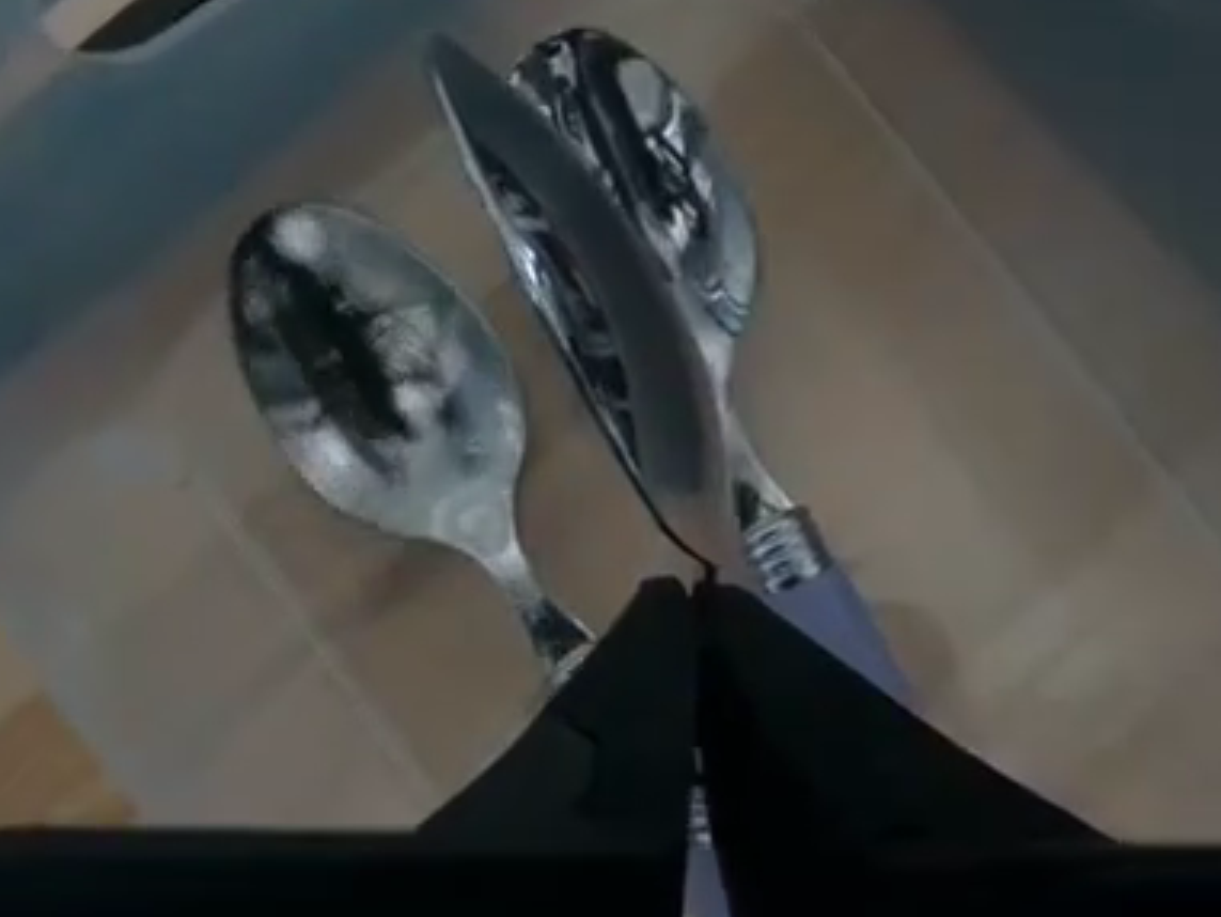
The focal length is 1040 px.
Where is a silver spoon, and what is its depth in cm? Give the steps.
Position in the image: (370, 354)
Opposite edges: (347, 511), (506, 352)
Size in pixels = √((506 - 347)² + (511 - 352)²) = 225 px
Actual size ≈ 3.0 cm
Distance from the camera = focal length × actual size / size in pixels = 1040 × 3.0 / 225 = 13.9 cm
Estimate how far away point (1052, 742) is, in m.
0.154
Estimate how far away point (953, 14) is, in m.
0.160
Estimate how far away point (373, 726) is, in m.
0.152
